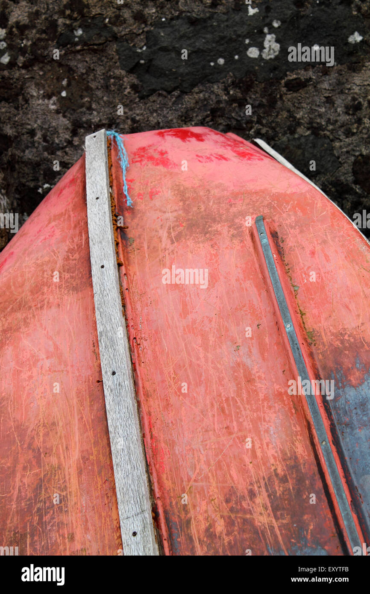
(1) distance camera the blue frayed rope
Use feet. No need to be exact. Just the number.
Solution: 4
